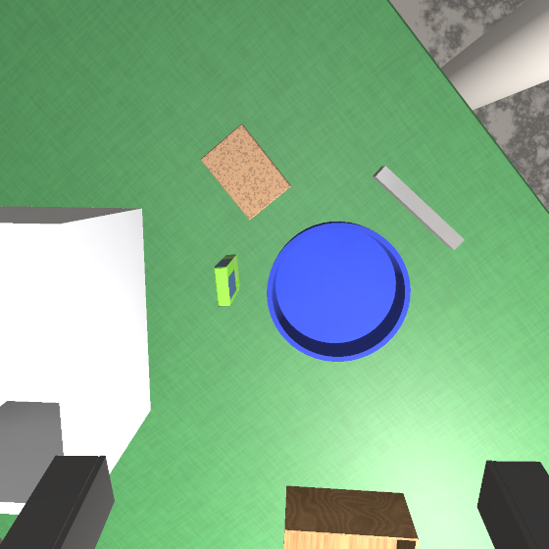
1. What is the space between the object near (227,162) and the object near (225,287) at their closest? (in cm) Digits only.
3.0
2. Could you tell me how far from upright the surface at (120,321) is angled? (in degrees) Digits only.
0
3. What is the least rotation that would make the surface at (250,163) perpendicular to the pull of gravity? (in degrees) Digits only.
0
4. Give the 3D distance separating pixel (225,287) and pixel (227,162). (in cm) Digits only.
9.4
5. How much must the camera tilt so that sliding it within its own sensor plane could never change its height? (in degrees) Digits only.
12
